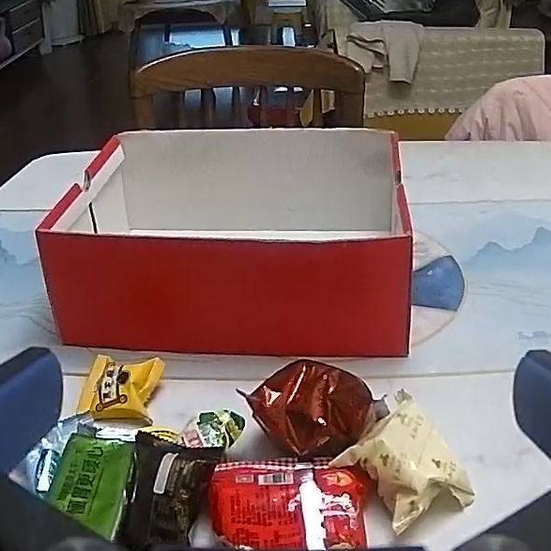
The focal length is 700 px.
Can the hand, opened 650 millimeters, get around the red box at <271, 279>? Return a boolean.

True

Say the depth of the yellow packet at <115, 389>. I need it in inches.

Approx. 18.4 inches

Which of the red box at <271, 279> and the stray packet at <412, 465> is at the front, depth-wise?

The stray packet

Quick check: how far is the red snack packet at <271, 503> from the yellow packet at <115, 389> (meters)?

Approx. 0.160 meters

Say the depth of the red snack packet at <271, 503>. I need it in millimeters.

Approx. 360 millimeters

